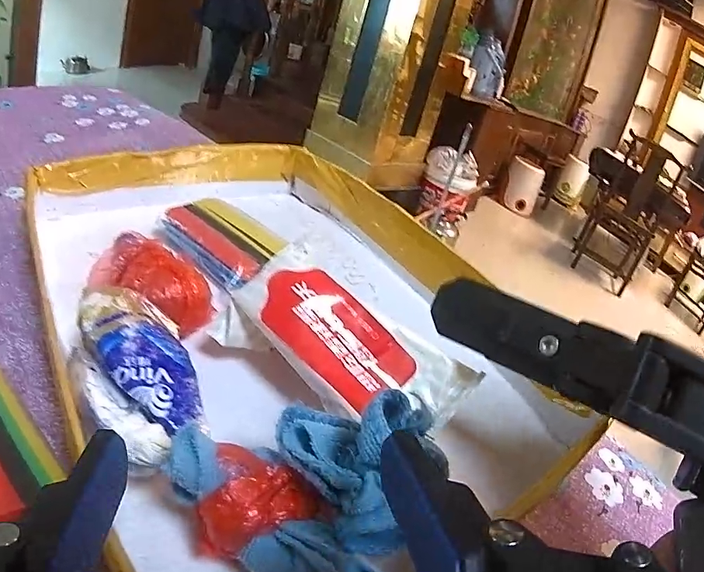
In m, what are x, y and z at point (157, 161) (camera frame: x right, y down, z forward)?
(-0.139, -0.093, 0.320)

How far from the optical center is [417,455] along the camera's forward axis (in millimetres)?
103

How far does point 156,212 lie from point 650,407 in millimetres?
325

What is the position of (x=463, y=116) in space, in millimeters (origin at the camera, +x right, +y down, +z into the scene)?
(635, -913, 2442)

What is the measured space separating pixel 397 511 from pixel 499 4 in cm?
323.1

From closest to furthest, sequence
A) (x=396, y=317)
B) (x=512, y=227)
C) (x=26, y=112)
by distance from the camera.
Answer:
(x=396, y=317) → (x=26, y=112) → (x=512, y=227)

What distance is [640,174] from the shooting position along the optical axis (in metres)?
2.573

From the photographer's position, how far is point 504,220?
322.7cm

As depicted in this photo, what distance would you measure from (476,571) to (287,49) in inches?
148.67

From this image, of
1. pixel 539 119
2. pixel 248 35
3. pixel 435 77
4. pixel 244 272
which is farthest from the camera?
pixel 539 119

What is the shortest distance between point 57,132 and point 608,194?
3212 millimetres

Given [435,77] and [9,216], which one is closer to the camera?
[9,216]

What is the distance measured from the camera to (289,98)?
3.041 m

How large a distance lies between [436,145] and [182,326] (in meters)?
2.437

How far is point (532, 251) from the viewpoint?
2927mm

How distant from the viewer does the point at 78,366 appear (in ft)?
0.488

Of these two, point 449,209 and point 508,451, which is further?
point 449,209

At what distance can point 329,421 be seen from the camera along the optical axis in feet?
0.502

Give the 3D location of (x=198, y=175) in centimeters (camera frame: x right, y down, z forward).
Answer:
(-11.5, -8.6, 34.6)

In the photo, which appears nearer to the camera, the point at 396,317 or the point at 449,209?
the point at 396,317

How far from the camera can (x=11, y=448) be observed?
0.416ft

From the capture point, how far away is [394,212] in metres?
0.332

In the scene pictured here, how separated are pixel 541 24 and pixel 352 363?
12.332ft
